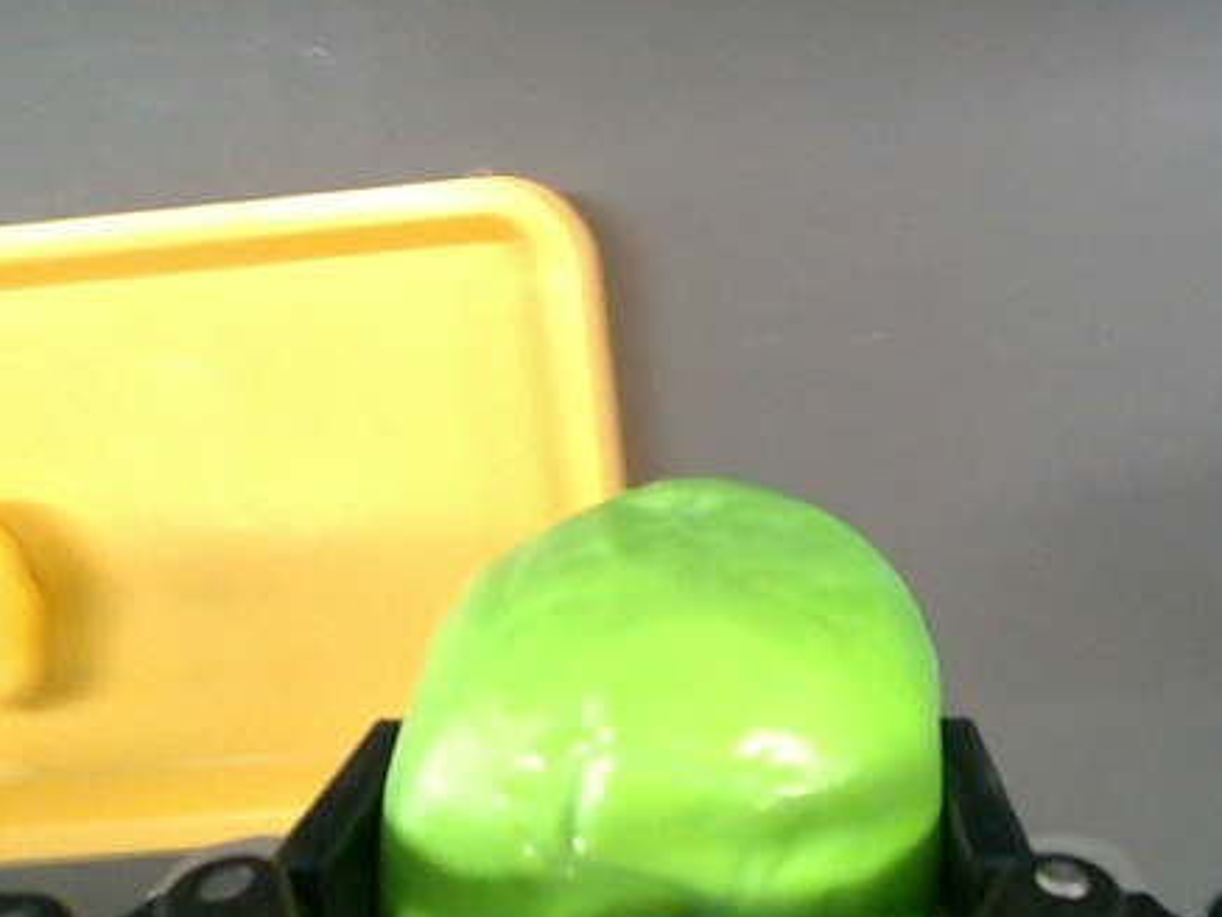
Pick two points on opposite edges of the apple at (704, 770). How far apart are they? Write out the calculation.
Real size ≈ 6.8 cm
Edge pixels: (390, 770), (940, 770)
Size in the image = 940 − 390 = 550 px
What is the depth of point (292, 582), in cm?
46.0
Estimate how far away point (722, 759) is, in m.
0.122
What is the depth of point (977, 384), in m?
0.445
